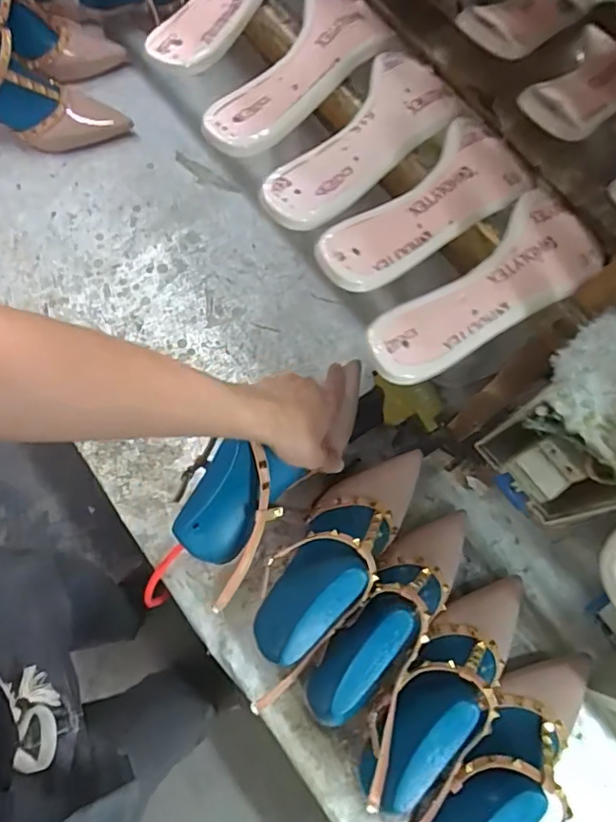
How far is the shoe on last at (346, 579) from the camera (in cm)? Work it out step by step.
Edges: (418, 451), (252, 711)
Actual size ≈ 30.5 cm
Apparent size = √((418 - 252)² + (711 - 451)²) = 308 px
Focal length ≈ 540 px
Distance from the camera = focal length × actual size / apparent size = 540 × 30.5 / 308 = 53.5 cm
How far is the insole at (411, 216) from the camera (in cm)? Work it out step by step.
Edges: (336, 285), (504, 142)
Actual size ≈ 15.4 cm
Apparent size = √((504 - 336)² + (285 - 142)²) = 221 px
Distance from the camera = focal length × actual size / apparent size = 540 × 15.4 / 221 = 37.6 cm
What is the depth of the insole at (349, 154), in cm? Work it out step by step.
Edges: (277, 223), (432, 69)
Actual size ≈ 15.7 cm
Apparent size = √((432 - 277)² + (223 - 69)²) = 218 px
Distance from the camera = focal length × actual size / apparent size = 540 × 15.7 / 218 = 38.9 cm
